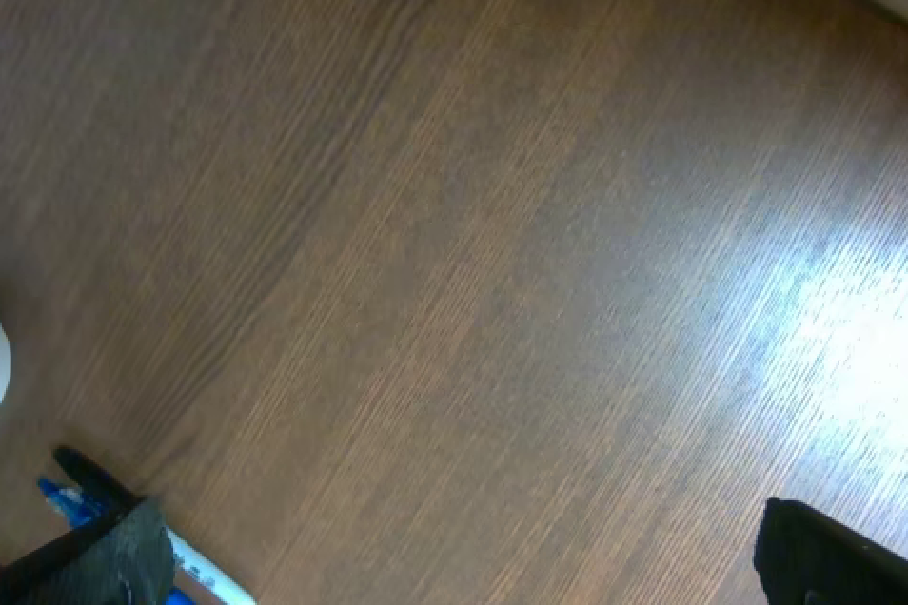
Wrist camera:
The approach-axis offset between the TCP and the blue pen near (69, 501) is 18.3cm.
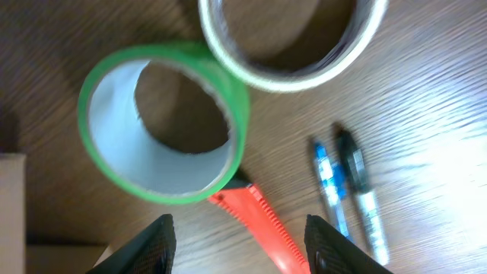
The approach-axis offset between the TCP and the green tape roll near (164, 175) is 6.4cm.
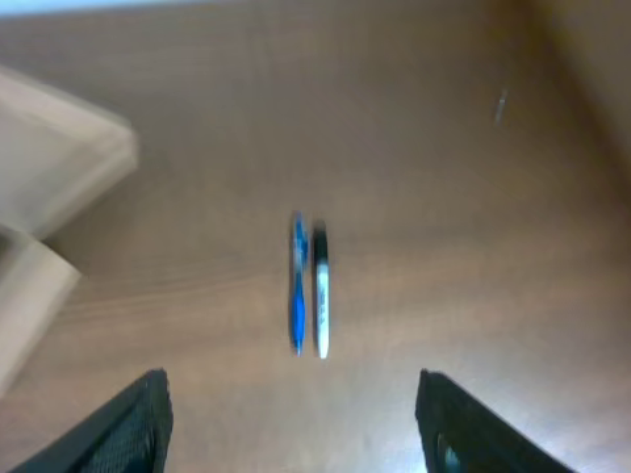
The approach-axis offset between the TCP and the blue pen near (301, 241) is 36.2cm.
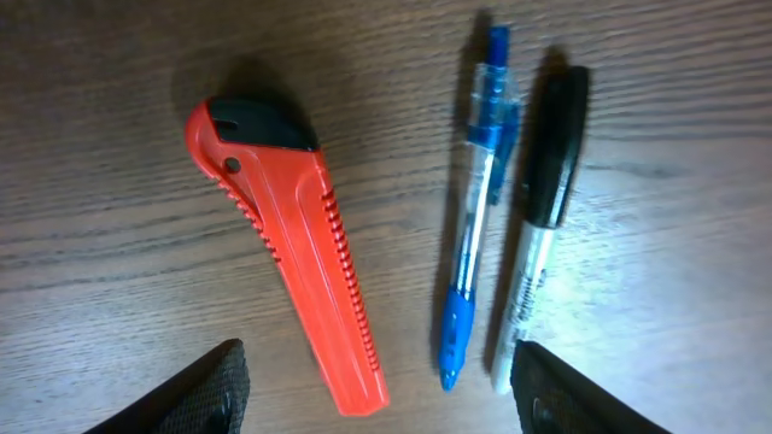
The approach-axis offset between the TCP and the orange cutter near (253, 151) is 3.9cm.
